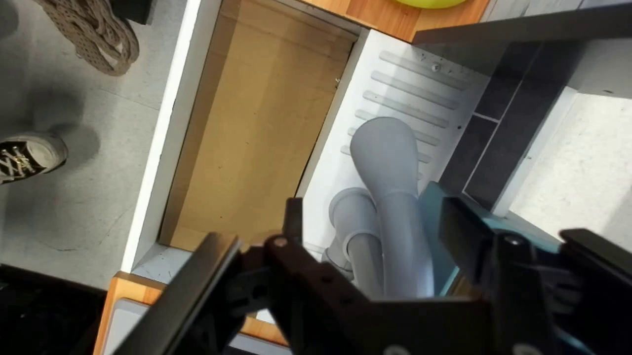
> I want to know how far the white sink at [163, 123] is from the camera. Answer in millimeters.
348 mm
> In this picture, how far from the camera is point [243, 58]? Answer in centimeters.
40.2 cm
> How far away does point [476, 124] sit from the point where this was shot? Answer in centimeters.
32.2 cm
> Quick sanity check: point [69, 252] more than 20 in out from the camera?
yep
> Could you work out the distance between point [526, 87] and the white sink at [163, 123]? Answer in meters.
0.314 m
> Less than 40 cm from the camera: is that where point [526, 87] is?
yep
